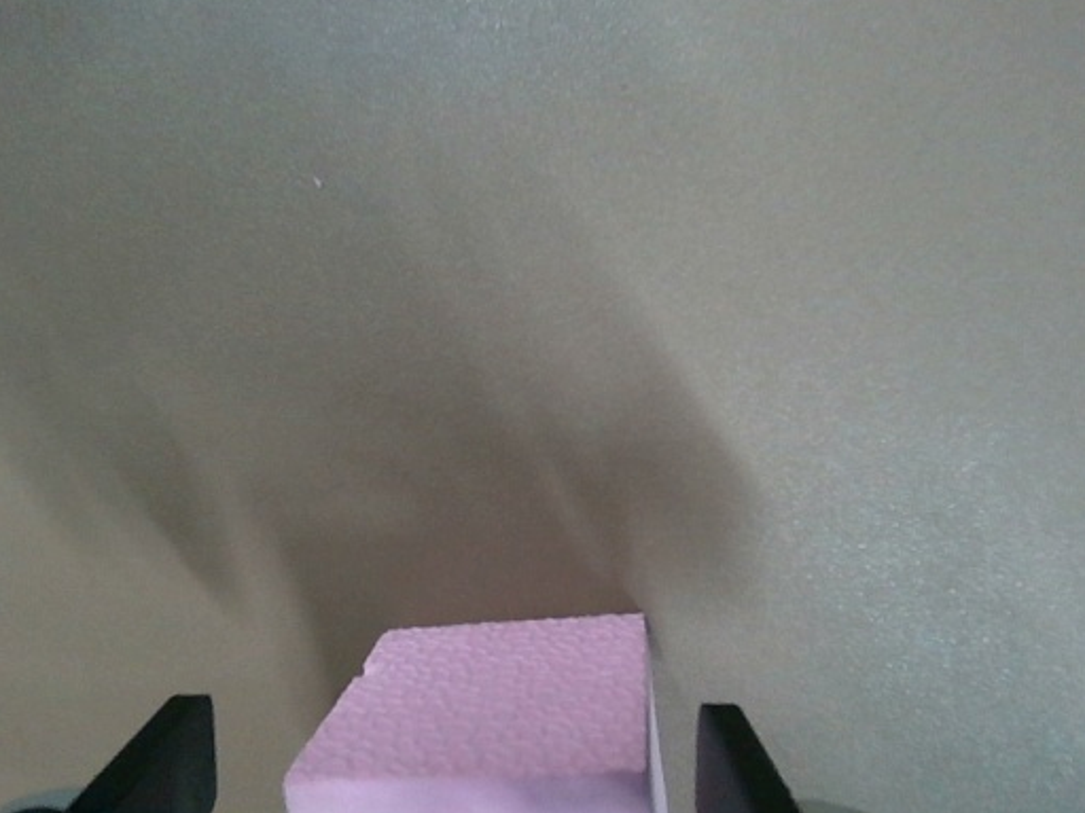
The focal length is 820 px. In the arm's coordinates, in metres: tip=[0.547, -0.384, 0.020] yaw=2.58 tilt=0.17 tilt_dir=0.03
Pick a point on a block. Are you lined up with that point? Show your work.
Block: pixel (484, 786)
Spot straight below the gripper: (457, 744)
Error right in the picture ≈ 0.012 m
Error up in the picture ≈ 0.013 m, ignoring height (the point only appears below the landing spot because of the viewpoint)
Picture right, in the arm's axes = (cos(yaw), sin(yaw)) = (cos(2.58), sin(2.58)) = (-0.846, 0.533)
Picture up, in the arm's axes = (-sin(yaw), cos(yaw)) = (-0.533, -0.846)
Move = error right × picture right + error up × picture up = 0.012 × (-0.846, 0.533) + 0.013 × (-0.533, -0.846) = (-0.017, -0.005) m
New position = tip + move = (0.547, -0.384) + (-0.017, -0.005) = (0.530, -0.389) m
Length of the move = √((-0.017)² + (-0.005)²) = 0.018 m
Lined up (within 0.02 m)? 0.018 < 0.02, so yes
